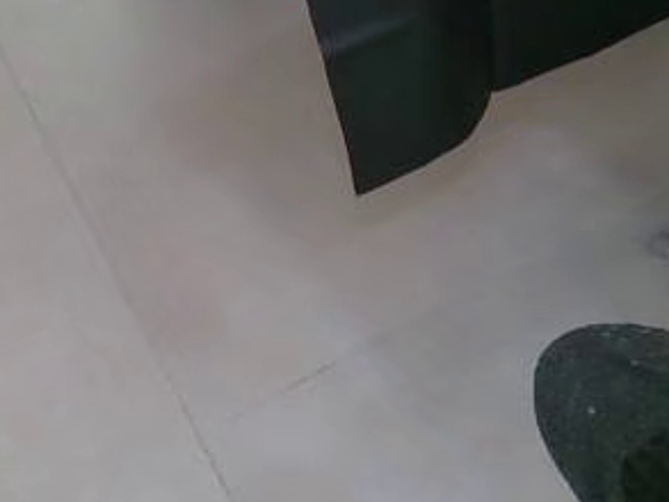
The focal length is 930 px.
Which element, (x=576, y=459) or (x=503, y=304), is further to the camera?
(x=503, y=304)

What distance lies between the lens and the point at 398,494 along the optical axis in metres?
0.904

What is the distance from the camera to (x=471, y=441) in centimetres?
92.6

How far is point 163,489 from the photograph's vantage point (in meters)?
0.950

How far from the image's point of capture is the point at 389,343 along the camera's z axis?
3.355 ft

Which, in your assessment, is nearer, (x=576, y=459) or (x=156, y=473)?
(x=576, y=459)

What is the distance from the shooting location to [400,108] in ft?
3.083

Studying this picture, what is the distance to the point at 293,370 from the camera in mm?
1024

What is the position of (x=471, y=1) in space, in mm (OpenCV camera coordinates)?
(127, -235, 910)

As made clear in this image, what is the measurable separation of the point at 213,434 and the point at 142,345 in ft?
0.539

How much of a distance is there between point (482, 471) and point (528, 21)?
44.9 centimetres

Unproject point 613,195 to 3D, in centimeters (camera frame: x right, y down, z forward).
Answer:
(30.9, -6.2, 110.7)

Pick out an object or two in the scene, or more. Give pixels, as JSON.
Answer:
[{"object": "grey floor", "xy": [142, 220]}]

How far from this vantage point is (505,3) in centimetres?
95.3

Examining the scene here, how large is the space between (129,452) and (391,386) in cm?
28.9

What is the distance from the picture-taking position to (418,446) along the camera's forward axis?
3.064 feet

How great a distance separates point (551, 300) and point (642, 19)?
31.7 centimetres
